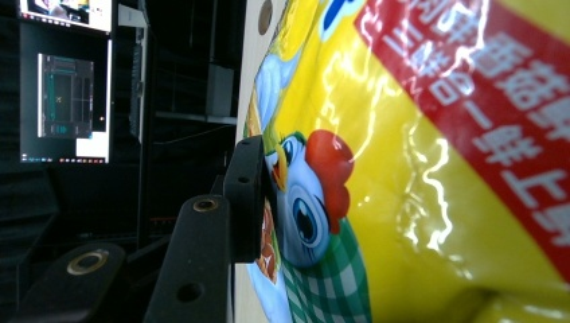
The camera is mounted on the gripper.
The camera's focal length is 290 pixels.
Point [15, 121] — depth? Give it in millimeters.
It's about 1650mm away.
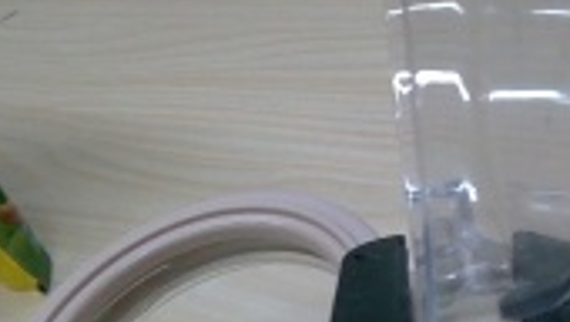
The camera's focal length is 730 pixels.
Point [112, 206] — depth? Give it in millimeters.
It's about 341mm away.
